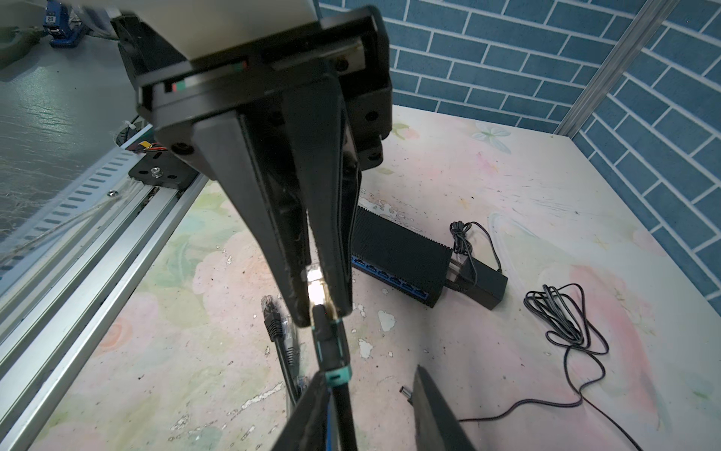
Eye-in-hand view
(1) How far is the plug at (316, 286) from my fingertips? (Unit: centimeters) Tell me briefly.
Solution: Something like 3.7 centimetres.
(2) Forward gap along the gripper's pointing direction between gripper tips and the black switch at (398, 250)? (Unit: centimeters) Tell me briefly.
Solution: 19.3 centimetres from the fingertips.
(3) So is the black power adapter at (483, 288) left of the fingers, or right of them? Tell me briefly.
Solution: The answer is right.
(4) Depth reading at the black power adapter at (483, 288)? (Unit: centimeters) Tell me briefly.
Solution: Roughly 28.0 centimetres from the viewpoint.
(5) You're trying to reach the black switch at (398, 250). Move left or right? Tell me briefly.
Solution: Right, judging by the image.
